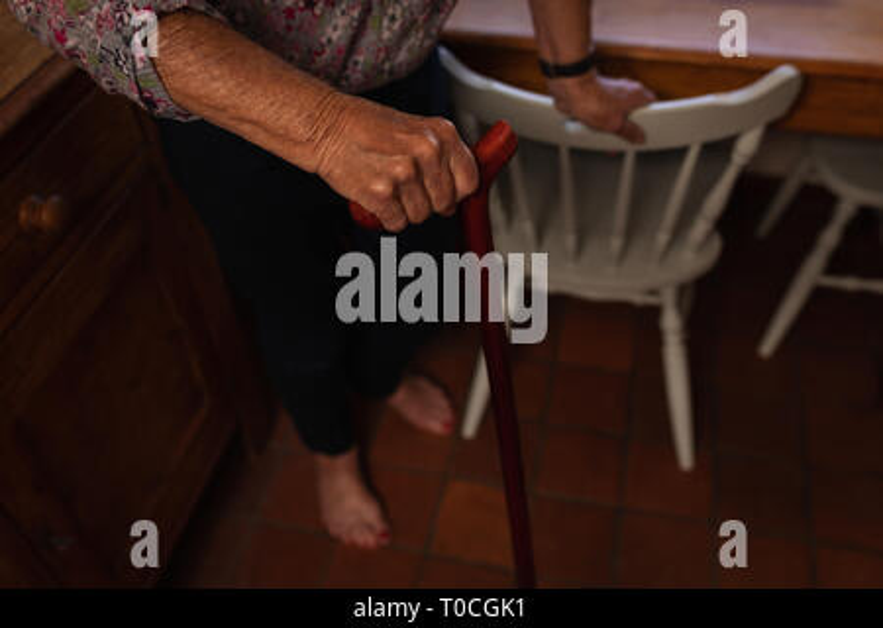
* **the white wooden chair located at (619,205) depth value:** 183 cm
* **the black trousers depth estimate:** 179 cm
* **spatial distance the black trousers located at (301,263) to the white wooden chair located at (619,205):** 48 cm
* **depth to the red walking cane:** 157 cm
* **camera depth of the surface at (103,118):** 167 cm
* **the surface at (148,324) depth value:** 187 cm
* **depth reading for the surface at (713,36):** 178 cm
